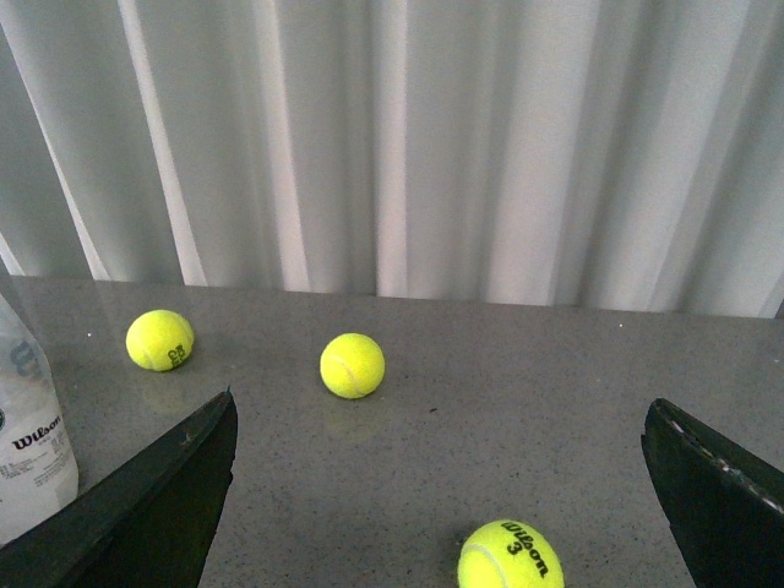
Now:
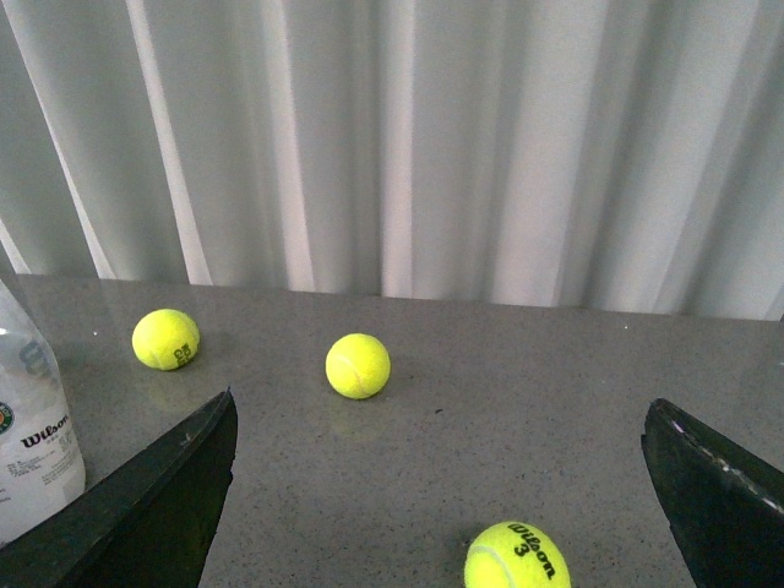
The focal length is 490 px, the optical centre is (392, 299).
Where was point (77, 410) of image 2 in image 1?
[71, 412]
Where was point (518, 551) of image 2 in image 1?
[511, 550]
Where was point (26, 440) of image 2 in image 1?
[17, 442]
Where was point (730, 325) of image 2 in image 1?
[725, 322]
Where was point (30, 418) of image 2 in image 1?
[21, 419]
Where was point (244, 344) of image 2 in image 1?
[239, 345]
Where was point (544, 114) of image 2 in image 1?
[537, 113]
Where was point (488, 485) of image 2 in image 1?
[482, 484]
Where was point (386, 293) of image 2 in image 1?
[381, 292]
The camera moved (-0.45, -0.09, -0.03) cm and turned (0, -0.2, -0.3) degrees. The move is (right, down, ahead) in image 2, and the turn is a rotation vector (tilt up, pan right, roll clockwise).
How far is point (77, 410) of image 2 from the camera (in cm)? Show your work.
Match in image 1: (71, 412)
Lens distortion: small
Without the rotation = (71, 412) rotated by (0, 0.2, 0.3) degrees = (73, 410)
Parallax in x = 73 − 77 = -4 px, too small to triangulate
Depth ≈ 50.4 cm
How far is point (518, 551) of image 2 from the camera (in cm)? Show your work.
Match in image 1: (511, 550)
Lens distortion: small
Without the rotation = (511, 550) rotated by (0, 0.2, 0.3) degrees = (511, 551)
Parallax in x = 511 − 518 = -7 px, too small to triangulate
Depth ≈ 30.4 cm
